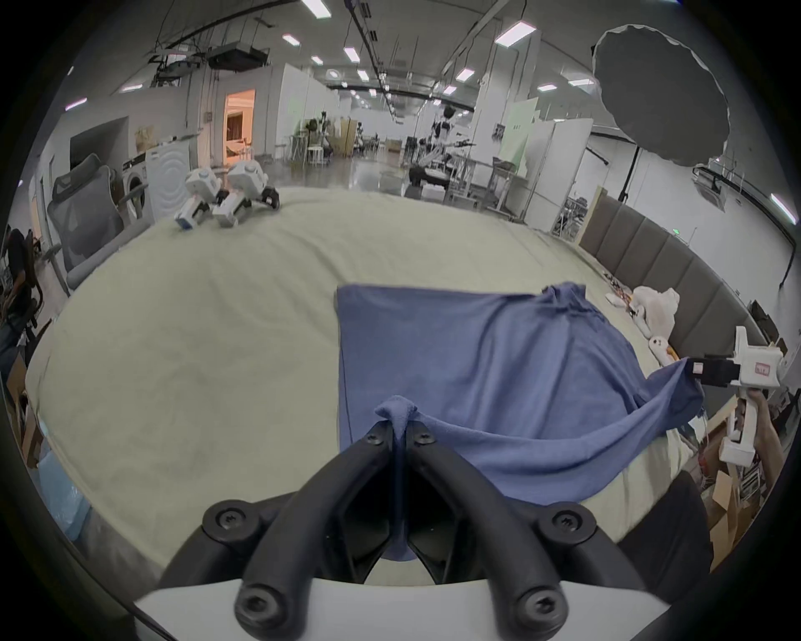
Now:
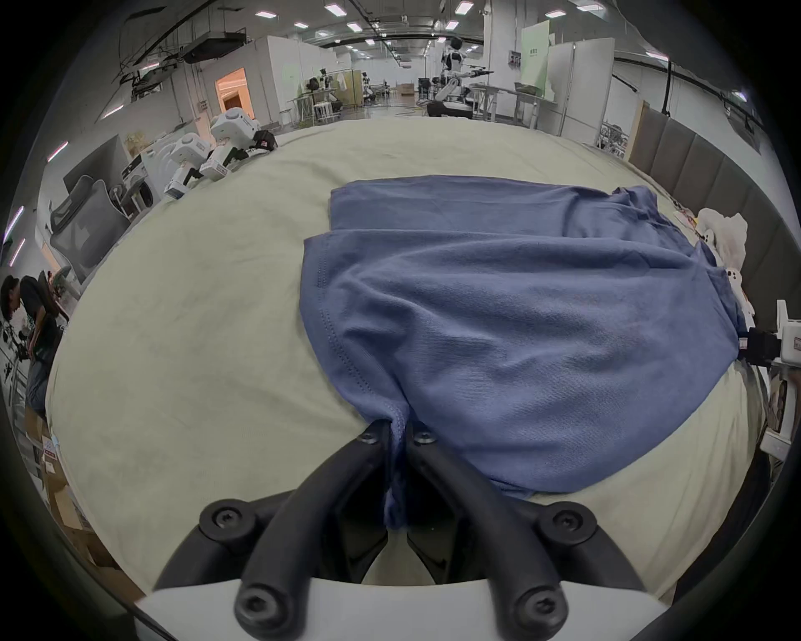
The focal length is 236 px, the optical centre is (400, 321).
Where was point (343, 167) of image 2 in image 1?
[340, 260]
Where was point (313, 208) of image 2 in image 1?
[321, 298]
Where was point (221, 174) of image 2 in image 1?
[230, 223]
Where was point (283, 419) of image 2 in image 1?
[318, 432]
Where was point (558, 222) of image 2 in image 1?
[479, 331]
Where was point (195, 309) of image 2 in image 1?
[241, 359]
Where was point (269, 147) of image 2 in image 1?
[273, 204]
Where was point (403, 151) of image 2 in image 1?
[385, 249]
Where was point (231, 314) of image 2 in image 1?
[274, 370]
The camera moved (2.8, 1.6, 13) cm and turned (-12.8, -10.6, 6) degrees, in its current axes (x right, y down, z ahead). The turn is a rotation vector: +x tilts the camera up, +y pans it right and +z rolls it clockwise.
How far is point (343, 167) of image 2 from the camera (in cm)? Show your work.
Match in image 1: (340, 260)
Lens distortion: too large to triangulate
Depth ≈ 28.6 cm
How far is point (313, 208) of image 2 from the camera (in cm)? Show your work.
Match in image 1: (321, 298)
Lens distortion: too large to triangulate
Depth ≈ 21.5 cm
